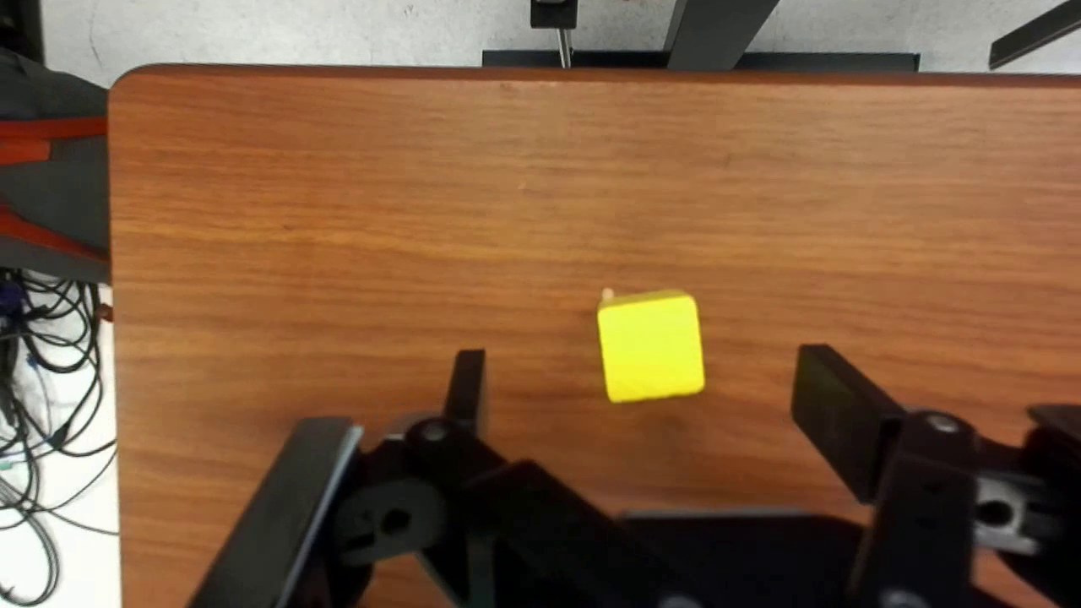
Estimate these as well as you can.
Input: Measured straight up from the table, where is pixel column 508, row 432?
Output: 0.0 cm.
